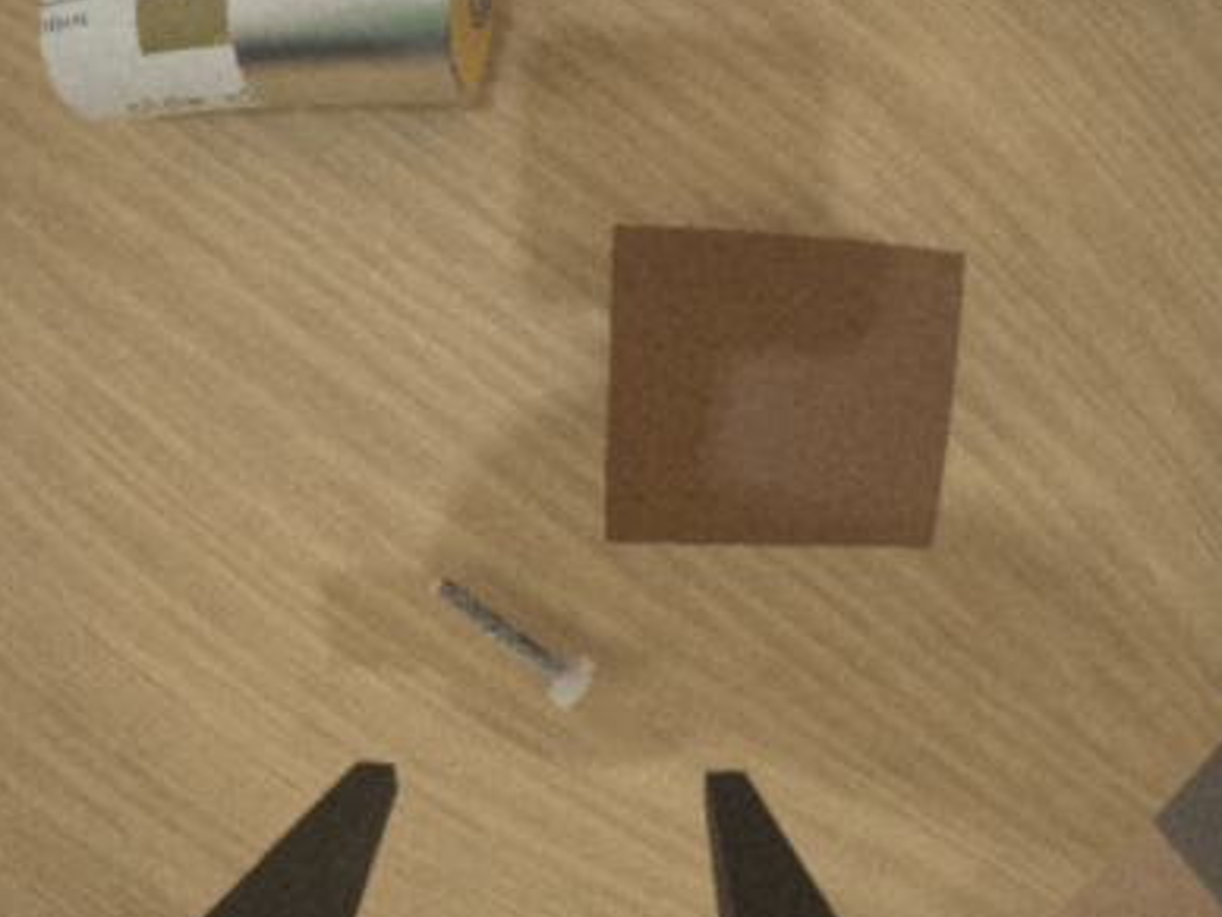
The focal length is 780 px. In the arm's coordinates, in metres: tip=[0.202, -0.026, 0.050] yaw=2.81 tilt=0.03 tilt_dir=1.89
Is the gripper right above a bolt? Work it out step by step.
Bolt: at (562, 669)
Spot straight below the gripper: (558, 678)
Gap right in the picture ≈ 0.000 m
Gap up in the picture ≈ 0.002 m
Picture right, in the arm's axes = (cos(yaw), sin(yaw)) = (cos(2.81), sin(2.81)) = (-0.946, 0.326)
Picture up, in the arm's axes = (-sin(yaw), cos(yaw)) = (-0.326, -0.946)
Move = gap right * picture right + gap up * picture up = 0.000 * (-0.946, 0.326) + 0.002 * (-0.326, -0.946) = (-0.001, -0.002) m
Goal = tip + move = (0.202, -0.026) + (-0.001, -0.002) = (0.201, -0.028) m
Length of the move = sqrt((-0.001)^2 + (-0.002)^2) = 0.002 m
Lined up (within 0.02 m)? 0.002 < 0.02, so yes
